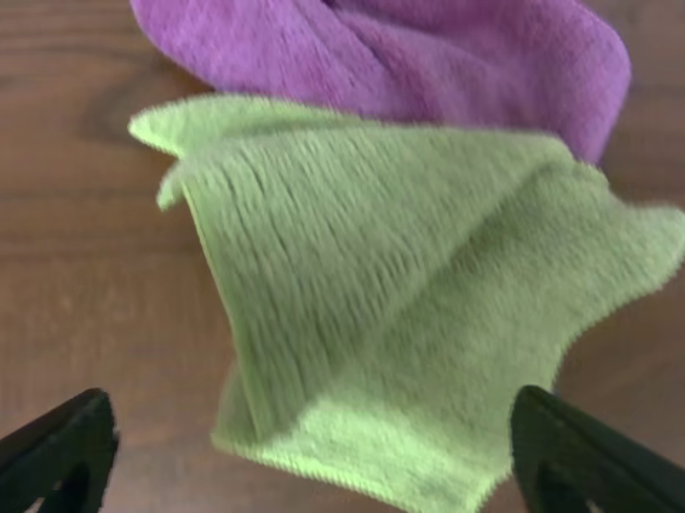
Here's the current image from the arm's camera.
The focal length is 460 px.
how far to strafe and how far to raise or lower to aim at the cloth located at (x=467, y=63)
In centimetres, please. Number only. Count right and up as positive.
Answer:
6.4, 6.4
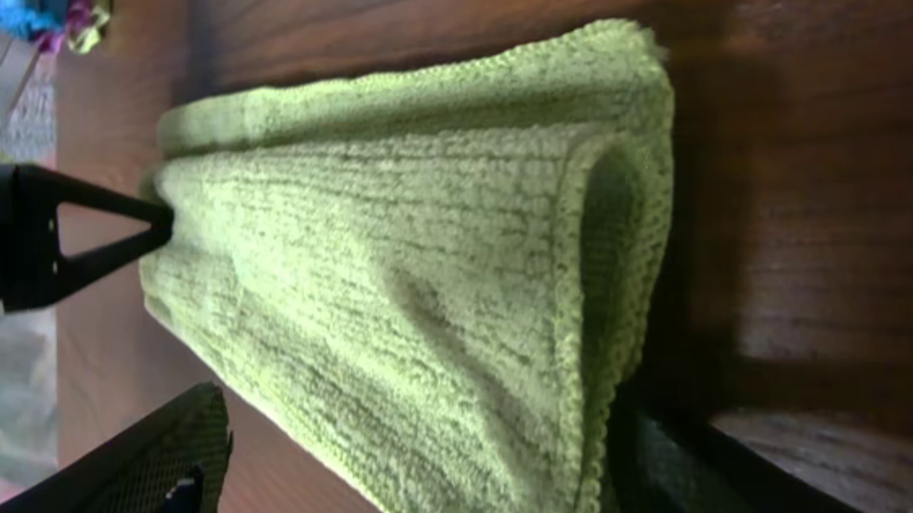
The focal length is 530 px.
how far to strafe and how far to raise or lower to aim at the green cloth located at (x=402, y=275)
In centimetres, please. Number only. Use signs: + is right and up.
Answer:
-0.2, 1.9
